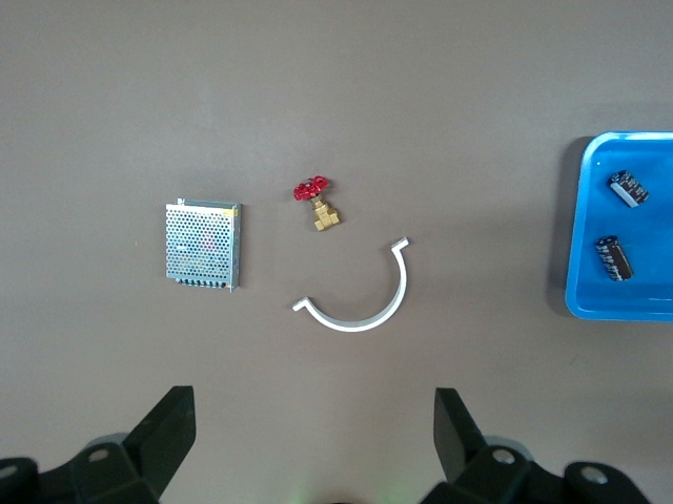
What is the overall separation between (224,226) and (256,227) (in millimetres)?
50

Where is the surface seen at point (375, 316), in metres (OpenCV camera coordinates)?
(0.055, 0.092, 0.624)

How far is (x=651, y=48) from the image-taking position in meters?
0.544

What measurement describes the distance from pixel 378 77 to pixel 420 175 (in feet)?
0.493

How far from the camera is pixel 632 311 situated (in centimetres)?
58.5

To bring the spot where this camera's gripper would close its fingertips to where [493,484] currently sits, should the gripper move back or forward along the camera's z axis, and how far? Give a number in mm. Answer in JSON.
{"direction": "back", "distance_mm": 70}

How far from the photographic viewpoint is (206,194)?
61.3cm

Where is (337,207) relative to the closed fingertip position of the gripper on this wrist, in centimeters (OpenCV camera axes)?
(0.6, -13.5, 44.2)

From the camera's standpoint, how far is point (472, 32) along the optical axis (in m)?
0.551

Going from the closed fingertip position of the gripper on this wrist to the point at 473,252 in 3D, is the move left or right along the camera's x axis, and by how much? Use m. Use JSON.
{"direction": "right", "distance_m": 0.210}

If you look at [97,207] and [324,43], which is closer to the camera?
[324,43]

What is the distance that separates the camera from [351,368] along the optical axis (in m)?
0.654

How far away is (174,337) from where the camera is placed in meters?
0.660

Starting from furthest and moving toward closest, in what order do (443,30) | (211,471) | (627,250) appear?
1. (211,471)
2. (627,250)
3. (443,30)

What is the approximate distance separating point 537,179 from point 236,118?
0.445m

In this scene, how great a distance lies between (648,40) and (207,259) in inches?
26.66

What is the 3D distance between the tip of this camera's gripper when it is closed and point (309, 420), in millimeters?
555

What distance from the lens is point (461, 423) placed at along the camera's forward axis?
122 mm

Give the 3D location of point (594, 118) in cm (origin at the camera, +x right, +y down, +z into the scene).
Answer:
(35.6, -19.3, 56.4)

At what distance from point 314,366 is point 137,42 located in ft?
1.806

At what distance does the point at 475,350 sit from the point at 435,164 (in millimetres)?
294

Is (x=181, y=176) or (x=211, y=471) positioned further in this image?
(x=211, y=471)

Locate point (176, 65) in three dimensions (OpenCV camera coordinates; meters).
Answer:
(-0.235, -0.274, 0.580)

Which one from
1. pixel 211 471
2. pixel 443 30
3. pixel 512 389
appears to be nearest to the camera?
pixel 443 30

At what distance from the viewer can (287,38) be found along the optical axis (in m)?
0.565

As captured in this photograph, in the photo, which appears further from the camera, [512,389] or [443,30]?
[512,389]

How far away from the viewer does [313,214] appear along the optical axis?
2.002ft
